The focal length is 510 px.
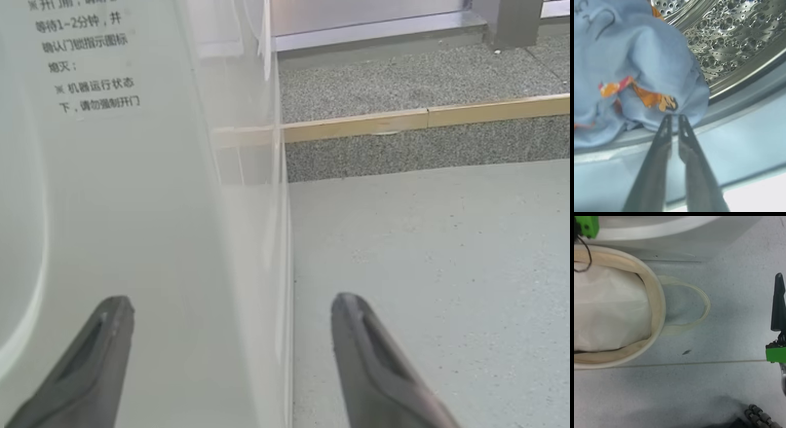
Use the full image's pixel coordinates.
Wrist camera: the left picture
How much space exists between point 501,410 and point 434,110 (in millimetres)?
521

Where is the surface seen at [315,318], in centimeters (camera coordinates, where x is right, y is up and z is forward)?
(3.9, -13.9, 67.6)

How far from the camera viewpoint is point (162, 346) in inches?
10.02

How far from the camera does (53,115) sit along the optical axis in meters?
0.182

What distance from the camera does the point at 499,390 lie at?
57.1 centimetres

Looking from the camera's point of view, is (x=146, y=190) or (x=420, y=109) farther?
(x=420, y=109)

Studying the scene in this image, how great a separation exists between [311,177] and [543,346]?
0.474m

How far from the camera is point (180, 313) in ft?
0.790

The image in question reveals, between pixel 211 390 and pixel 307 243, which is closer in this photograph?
pixel 211 390

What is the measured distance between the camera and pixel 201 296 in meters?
0.233

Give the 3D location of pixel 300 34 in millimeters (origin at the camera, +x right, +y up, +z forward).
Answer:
(30, 394, 1139)

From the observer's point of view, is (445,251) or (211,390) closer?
(211,390)

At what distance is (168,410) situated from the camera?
28.7 centimetres

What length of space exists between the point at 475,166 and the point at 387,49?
12.99 inches

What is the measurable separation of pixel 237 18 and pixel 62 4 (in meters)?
0.140

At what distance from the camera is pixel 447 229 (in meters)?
0.806

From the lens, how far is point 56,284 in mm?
230
